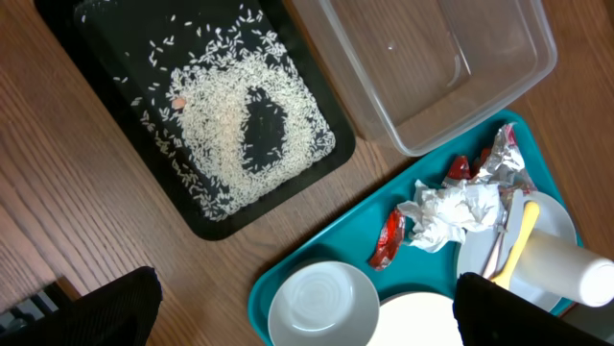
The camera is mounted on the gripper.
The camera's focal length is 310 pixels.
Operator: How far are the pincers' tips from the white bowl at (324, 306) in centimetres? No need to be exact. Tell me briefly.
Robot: 30 centimetres from the fingertips.
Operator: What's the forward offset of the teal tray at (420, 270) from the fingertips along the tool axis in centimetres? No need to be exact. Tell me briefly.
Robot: 23 centimetres along the approach axis.
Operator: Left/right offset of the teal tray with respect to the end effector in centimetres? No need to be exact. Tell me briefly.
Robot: Probably 14 centimetres right.
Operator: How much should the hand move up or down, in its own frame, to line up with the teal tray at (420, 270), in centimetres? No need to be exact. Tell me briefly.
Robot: Move the gripper 21 centimetres down.
